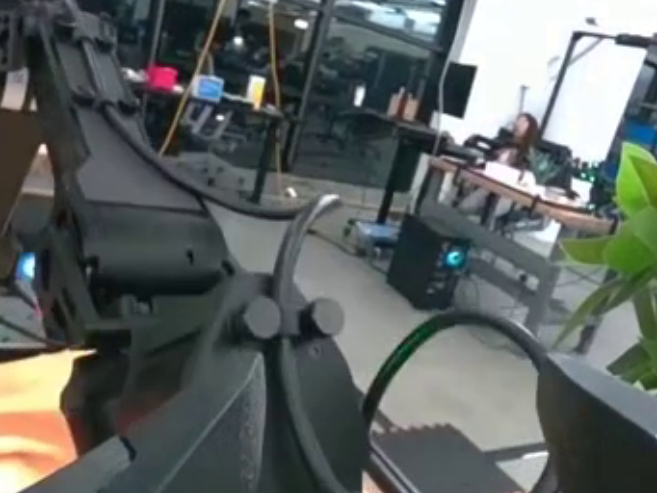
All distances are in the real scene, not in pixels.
est. distance point (180,264) to point (236,407): 0.15 m.
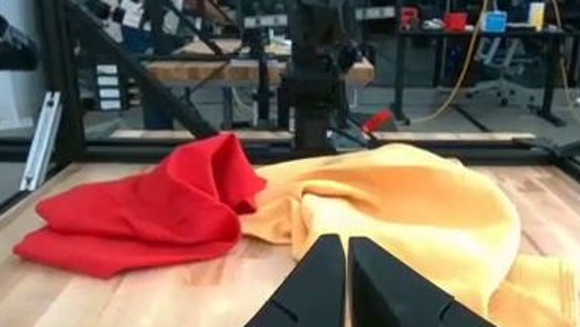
est. distance point (335,288) to point (480,24): 4.70 m.
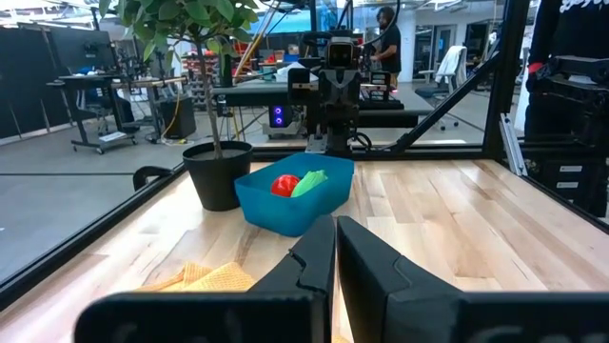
est. distance point (107,228) to point (141,220): 0.05 m.
